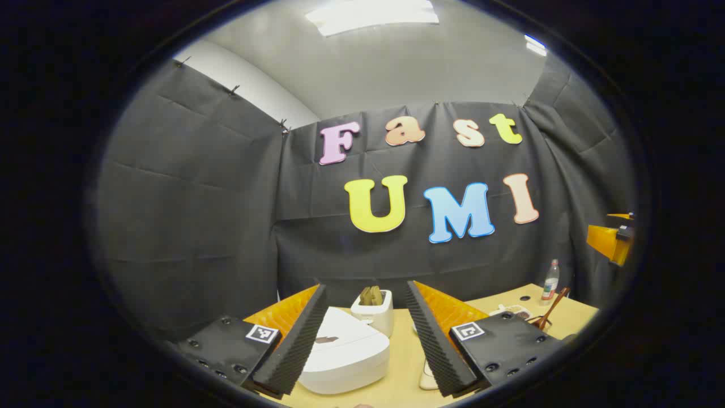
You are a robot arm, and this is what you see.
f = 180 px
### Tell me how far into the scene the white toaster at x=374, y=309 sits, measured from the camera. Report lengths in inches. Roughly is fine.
Roughly 22 in.

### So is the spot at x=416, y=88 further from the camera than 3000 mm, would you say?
No.

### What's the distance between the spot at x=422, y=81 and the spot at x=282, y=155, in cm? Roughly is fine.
223 cm or so.

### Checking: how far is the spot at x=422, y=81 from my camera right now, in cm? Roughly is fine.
Depth: 187 cm.

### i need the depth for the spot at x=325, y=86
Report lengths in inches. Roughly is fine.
The camera is 86 in from the spot at x=325, y=86.

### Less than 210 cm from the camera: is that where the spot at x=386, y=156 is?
Yes.

